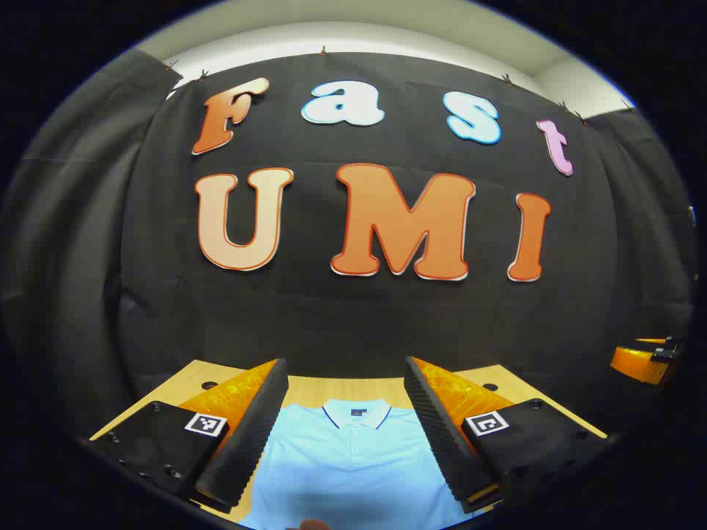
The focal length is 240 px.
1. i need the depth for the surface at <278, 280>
61.2 centimeters from the camera.
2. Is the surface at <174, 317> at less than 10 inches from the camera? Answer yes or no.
No
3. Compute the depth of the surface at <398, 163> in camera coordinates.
Estimated at 56.2 centimeters.
